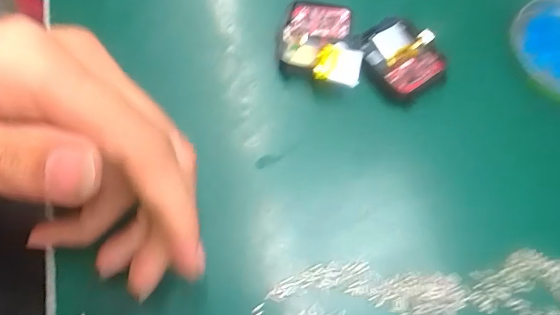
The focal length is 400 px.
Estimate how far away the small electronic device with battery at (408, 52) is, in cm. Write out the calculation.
Endpoints: (363, 58), (444, 58)
True size ≈ 4.2 cm
Apparent size = 444 - 363 = 81 px
Depth = focal length * true size / apparent size = 400 * 4.2 / 81 = 20.7 cm
